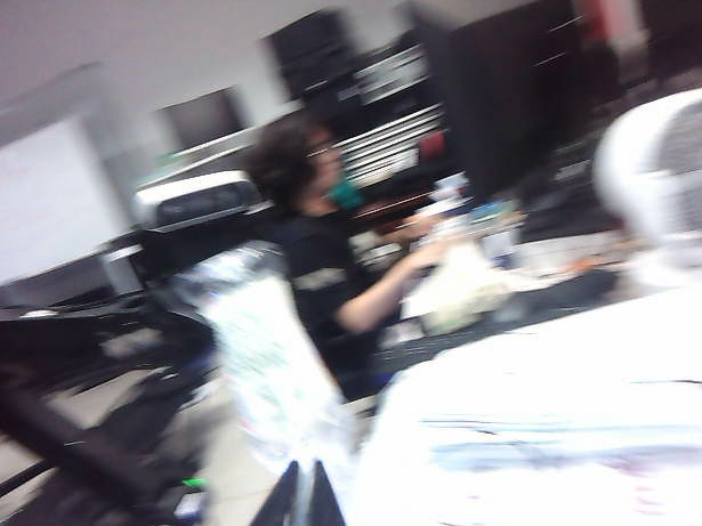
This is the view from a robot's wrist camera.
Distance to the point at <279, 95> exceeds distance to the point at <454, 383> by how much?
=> 2.43 metres
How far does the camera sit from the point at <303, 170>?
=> 1.30 metres
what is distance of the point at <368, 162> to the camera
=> 3.03 metres
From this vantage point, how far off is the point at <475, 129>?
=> 0.87 metres
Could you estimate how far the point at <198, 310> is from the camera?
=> 0.32 metres
